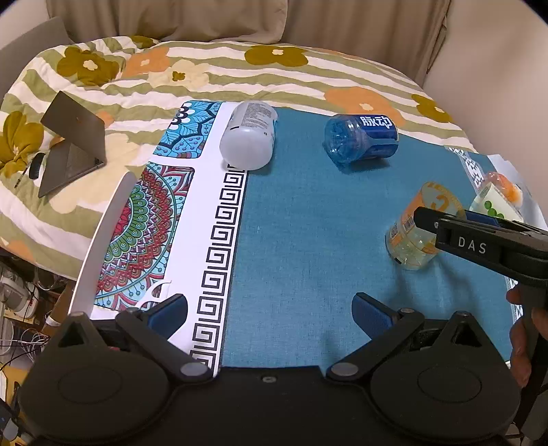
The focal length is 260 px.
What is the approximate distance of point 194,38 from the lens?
3.450 ft

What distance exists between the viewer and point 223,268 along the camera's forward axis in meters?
0.238

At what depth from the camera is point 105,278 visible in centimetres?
20.7

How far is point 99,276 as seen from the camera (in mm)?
205

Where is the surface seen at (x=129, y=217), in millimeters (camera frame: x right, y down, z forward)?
(-149, -21, 242)

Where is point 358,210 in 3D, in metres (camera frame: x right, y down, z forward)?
(0.106, -0.033, 0.290)

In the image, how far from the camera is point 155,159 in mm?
296

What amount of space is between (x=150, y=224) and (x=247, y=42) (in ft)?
3.797

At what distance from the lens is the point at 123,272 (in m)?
0.215

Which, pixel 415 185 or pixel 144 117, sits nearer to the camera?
pixel 415 185

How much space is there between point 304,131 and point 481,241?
0.987 ft

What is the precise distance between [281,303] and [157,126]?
2.070 ft

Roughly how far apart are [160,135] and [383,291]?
63.1 cm

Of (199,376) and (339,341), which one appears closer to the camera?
(199,376)

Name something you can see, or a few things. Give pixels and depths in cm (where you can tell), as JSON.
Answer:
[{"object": "teal cloth", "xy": [301, 240], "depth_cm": 26.2}, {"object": "laptop", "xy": [73, 144]}]

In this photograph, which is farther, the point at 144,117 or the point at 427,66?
the point at 427,66

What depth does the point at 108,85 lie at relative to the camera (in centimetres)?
74.0

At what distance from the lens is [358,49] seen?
1120mm
